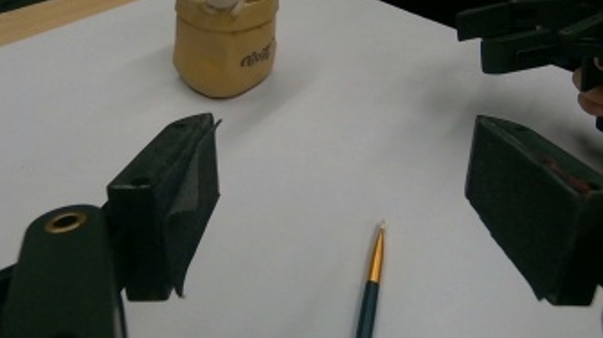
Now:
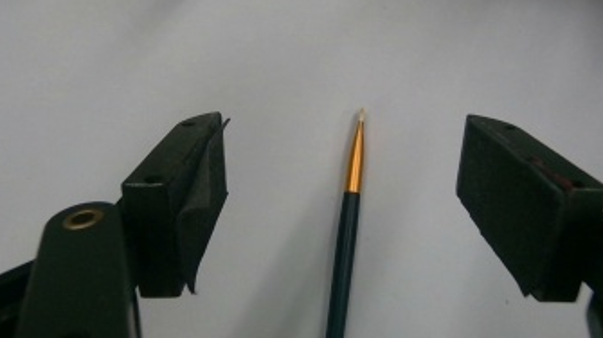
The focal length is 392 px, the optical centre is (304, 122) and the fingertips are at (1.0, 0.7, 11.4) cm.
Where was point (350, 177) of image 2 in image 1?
[371, 269]
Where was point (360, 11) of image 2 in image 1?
[385, 150]
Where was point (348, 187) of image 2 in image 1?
[369, 278]
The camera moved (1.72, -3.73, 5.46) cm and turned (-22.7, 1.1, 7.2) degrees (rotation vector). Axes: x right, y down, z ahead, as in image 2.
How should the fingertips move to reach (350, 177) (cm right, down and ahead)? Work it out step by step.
Match in image 1: (371, 269)
Lens distortion: small
Without the rotation = (371, 269) rotated by (22.7, -1.1, -7.2) degrees = (367, 99)
Parallax in y = 99 - 177 = -78 px
Pixels from centre = 99 - 122 = -23 px
Depth = (focal length * move down - pixels from centre * move ahead) / parallax = (392 * (-3.73) - (-23) * 5.46) / (-78) = (-1462.16 - (-125.58)) / (-78) = -1336.58 / (-78) = 17.1 cm
Right of the camera = (x - centre x) * depth / focal length = (350 - 304) * 17.1 / 392 = 2.0 cm
Down from the camera = (y - centre y) * depth / focal length = (177 - 122) * 17.1 / 392 = 2.4 cm
From the fingertips = (right, down, depth) - fingertips = (2.0, 2.4, 17.1) - (1.0, 0.7, 11.4) = (1.0, 1.7, 5.7) cm
Between the fingers? no
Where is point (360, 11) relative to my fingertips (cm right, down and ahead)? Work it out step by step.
Match in image 1: (385, 150)
Lens distortion: small
Without the rotation = (385, 150) rotated by (22.7, -1.1, -7.2) degrees = (374, -20)
Parallax in y = -20 - 11 = -31 px
Pixels from centre = -20 - 122 = -142 px
Depth = (focal length * move down - pixels from centre * move ahead) / parallax = (392 * (-3.73) - (-142) * 5.46) / (-31) = (-1462.16 - (-775.32)) / (-31) = -686.84 / (-31) = 22.2 cm
Right of the camera = (x - centre x) * depth / focal length = (360 - 304) * 22.2 / 392 = 3.2 cm
Down from the camera = (y - centre y) * depth / focal length = (11 - 122) * 22.2 / 392 = -6.3 cm
From the fingertips = (right, down, depth) - fingertips = (3.2, -6.3, 22.2) - (1.0, 0.7, 11.4) = (2.2, -7.0, 10.8) cm
Between the fingers? no
